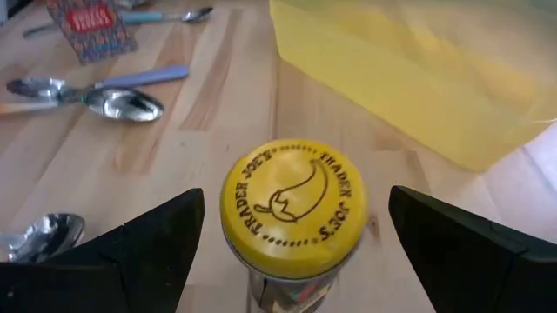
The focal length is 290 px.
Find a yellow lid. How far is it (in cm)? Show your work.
Location: (294, 200)
Edge pixels: (220, 209), (366, 209)
Size in the image = 366 - 220 = 146 px
Actual size ≈ 4.6 cm
Depth = focal length × actual size / size in the image = 290 × 4.6 / 146 = 9.1 cm
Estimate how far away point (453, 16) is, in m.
0.38
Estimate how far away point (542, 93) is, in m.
0.28
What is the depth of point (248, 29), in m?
0.36
